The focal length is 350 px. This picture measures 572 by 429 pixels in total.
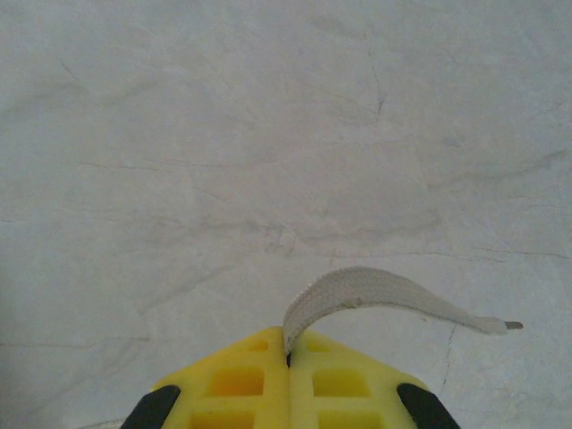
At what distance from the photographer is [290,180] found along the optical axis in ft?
0.766

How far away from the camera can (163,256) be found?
0.750ft

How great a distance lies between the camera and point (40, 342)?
0.732ft

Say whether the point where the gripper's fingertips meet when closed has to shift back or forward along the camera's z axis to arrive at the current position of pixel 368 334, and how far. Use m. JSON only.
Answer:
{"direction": "forward", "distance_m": 0.124}

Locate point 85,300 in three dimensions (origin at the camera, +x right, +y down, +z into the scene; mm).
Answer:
(-128, 55, 226)

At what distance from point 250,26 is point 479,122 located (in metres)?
0.173

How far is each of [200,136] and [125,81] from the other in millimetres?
70

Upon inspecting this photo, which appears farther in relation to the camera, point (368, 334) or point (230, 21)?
point (230, 21)

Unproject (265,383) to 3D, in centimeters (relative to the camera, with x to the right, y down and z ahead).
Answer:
(-0.3, 3.2, 6.6)

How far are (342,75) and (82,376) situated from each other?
0.261 meters

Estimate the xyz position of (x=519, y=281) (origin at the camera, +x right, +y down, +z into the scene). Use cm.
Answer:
(14.9, 4.1, 21.8)

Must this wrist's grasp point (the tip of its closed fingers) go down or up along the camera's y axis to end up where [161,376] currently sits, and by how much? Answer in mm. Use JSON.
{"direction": "down", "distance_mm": 65}

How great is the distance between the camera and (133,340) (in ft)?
0.726

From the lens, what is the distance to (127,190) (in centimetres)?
23.7

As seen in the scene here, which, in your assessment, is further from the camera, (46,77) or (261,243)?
(46,77)

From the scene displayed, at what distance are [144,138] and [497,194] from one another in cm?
23.9

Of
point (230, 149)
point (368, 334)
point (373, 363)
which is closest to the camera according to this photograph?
point (373, 363)

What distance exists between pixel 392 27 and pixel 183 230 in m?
0.204

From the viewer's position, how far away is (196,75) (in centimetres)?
24.8

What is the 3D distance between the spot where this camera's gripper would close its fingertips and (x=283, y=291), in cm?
13.0

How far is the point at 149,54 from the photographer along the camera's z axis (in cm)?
25.2

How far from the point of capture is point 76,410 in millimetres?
216

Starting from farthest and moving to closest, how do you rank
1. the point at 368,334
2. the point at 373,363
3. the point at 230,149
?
the point at 230,149
the point at 368,334
the point at 373,363

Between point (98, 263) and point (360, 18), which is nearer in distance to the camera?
point (98, 263)

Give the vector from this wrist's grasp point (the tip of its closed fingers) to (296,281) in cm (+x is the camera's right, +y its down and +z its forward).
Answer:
(0.8, 0.7, 13.0)

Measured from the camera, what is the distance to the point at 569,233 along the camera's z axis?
0.221 m
